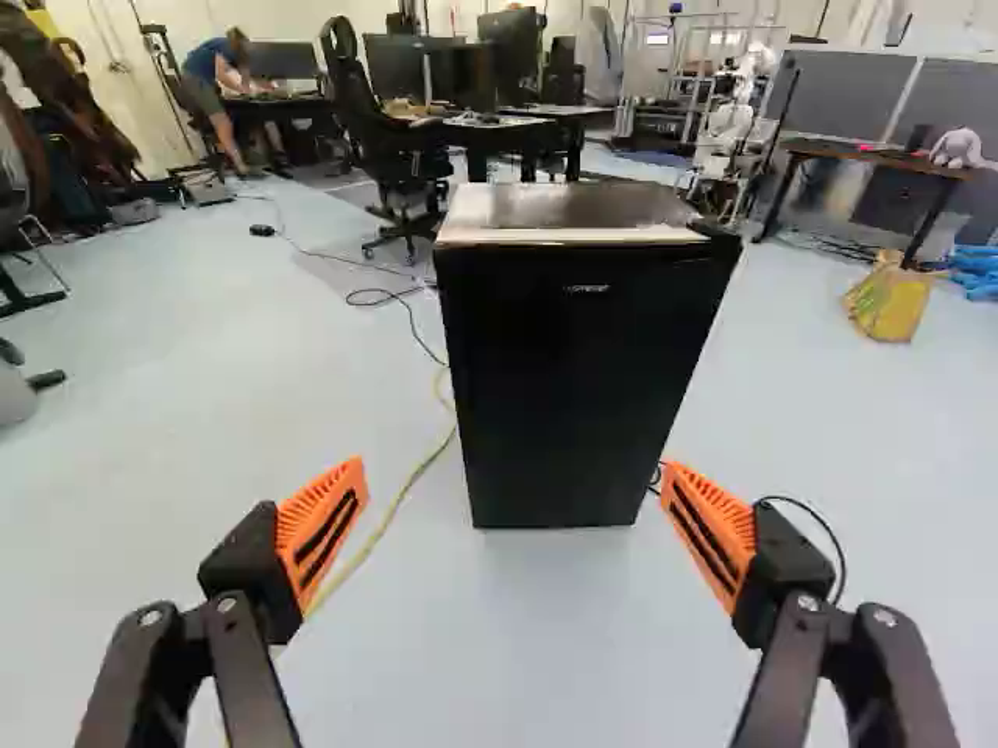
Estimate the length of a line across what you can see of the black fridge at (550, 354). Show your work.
Real size ≈ 45.4 cm
Edges: (447, 356), (700, 353)
Size in the image = √((700 − 447)² + (356 − 353)²) = 253 px
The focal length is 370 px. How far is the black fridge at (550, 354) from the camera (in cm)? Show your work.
Depth = focal length × real size ÷ size in the image = 370 × 45.4 ÷ 253 = 66.4 cm
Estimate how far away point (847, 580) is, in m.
0.957
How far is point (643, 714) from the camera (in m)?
0.738
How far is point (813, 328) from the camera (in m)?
1.903
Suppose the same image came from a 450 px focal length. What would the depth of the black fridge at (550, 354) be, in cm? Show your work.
Depth = focal length × real size ÷ size in the image = 450 × 45.4 ÷ 253 = 80.8 cm
